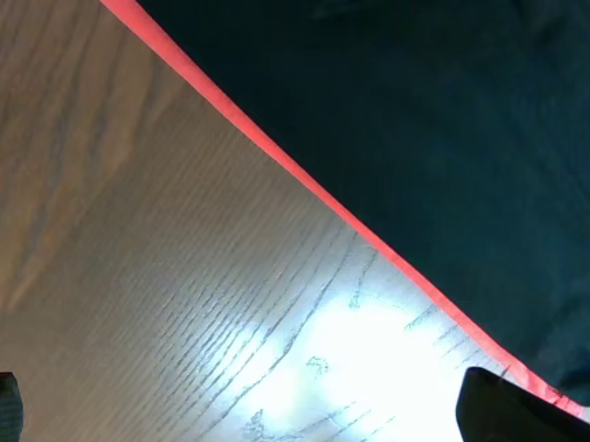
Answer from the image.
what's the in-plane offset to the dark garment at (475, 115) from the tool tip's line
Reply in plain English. The move is 14.1 centimetres to the right and 3.2 centimetres up.
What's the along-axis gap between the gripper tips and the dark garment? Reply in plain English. About 19.9 centimetres, forward only.
